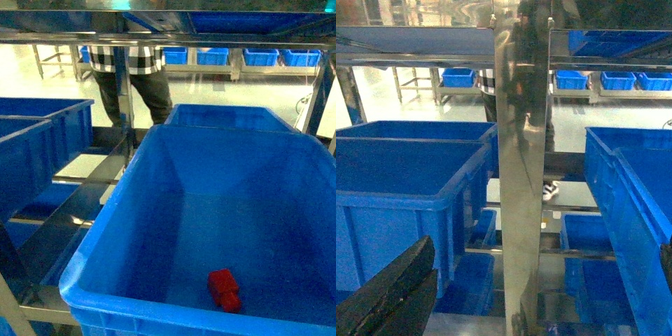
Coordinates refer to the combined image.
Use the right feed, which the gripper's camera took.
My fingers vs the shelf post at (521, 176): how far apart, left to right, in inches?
Roughly 0.5 in left.
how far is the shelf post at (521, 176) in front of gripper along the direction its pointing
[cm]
12.7 cm more.
